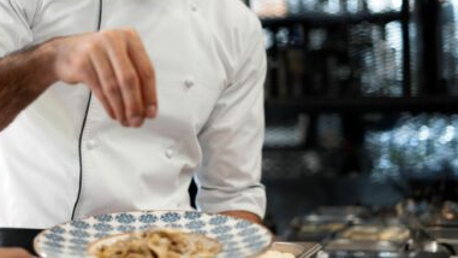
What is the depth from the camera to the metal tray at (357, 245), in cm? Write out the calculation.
Opposite edges: (326, 244), (399, 245)
True span across the view ~ 25.0 cm
Apparent span = sqrt((399 - 326)**2 + (245 - 244)**2) = 73 px
Focal length ~ 930 px
Depth = focal length * true span / apparent span = 930 * 25.0 / 73 = 318.5 cm
